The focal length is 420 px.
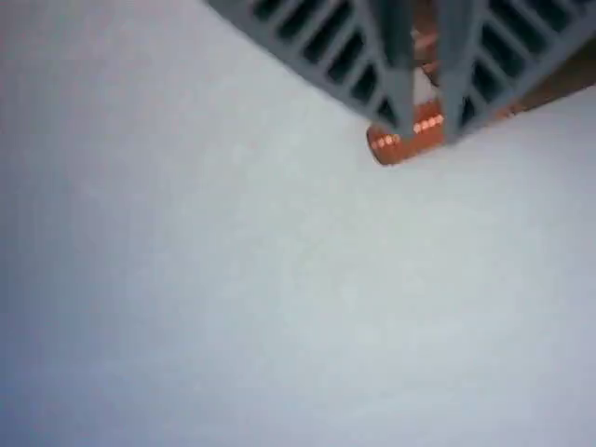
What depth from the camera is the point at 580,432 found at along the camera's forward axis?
14.5cm

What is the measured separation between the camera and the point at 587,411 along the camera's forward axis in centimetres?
14.8

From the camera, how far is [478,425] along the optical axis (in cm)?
14.9

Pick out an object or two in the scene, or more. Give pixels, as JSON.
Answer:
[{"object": "copper bolt", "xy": [388, 147]}]
